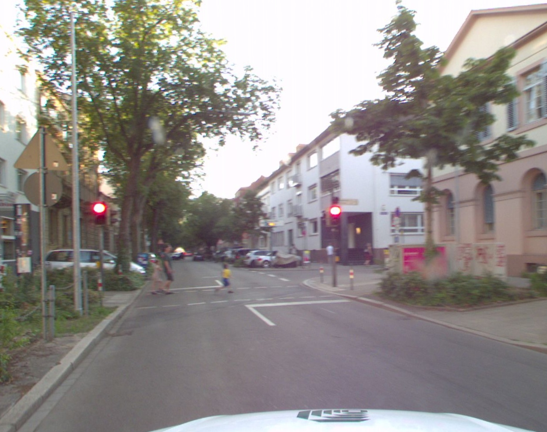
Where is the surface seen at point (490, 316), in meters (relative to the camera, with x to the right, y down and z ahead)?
(4.66, 2.11, 8.55)

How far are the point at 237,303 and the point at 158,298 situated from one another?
3.64 m

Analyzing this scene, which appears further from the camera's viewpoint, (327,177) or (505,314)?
(327,177)

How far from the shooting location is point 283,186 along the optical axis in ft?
169

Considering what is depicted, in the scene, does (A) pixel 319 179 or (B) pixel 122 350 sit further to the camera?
(A) pixel 319 179

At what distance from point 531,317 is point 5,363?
8.83 meters

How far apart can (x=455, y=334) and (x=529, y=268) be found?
9.76 m

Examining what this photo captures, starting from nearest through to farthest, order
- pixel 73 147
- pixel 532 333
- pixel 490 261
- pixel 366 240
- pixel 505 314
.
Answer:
pixel 532 333
pixel 505 314
pixel 73 147
pixel 490 261
pixel 366 240

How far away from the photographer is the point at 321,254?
37.4 meters

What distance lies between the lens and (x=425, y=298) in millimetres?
10484

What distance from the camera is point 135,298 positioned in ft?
51.6

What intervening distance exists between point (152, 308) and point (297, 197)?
108 ft

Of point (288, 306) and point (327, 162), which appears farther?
point (327, 162)

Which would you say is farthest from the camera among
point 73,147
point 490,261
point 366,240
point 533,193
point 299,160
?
point 299,160

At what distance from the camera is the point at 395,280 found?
11.8 metres

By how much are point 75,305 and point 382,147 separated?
29.1 ft

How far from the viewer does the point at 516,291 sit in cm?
1038

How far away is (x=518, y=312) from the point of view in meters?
8.71

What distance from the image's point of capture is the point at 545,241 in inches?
557

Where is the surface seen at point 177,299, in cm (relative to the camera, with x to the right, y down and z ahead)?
(-305, 276, 1472)

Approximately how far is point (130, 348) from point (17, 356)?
5.96 ft

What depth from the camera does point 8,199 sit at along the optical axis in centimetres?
2122

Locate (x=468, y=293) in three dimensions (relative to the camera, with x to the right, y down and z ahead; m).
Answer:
(5.06, 1.96, 10.42)
